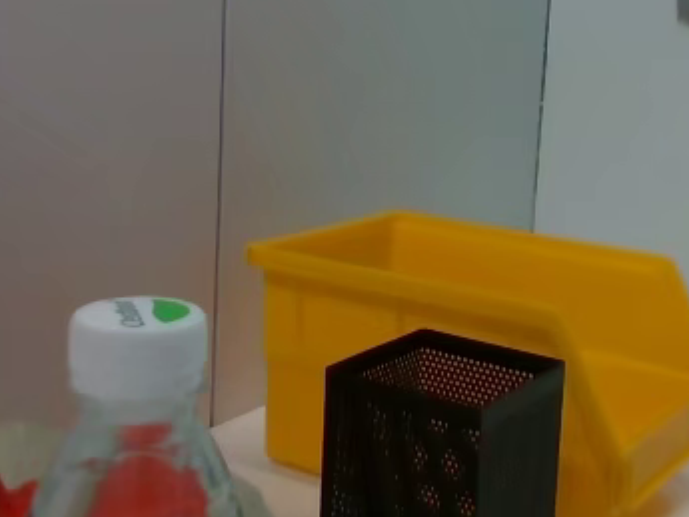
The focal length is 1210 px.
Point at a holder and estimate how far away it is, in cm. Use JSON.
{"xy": [434, 510], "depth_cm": 45.7}
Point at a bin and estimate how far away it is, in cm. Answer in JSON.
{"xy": [492, 330], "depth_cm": 56.3}
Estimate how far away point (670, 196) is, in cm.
99.6
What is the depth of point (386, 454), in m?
0.464
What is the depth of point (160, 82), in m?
0.627
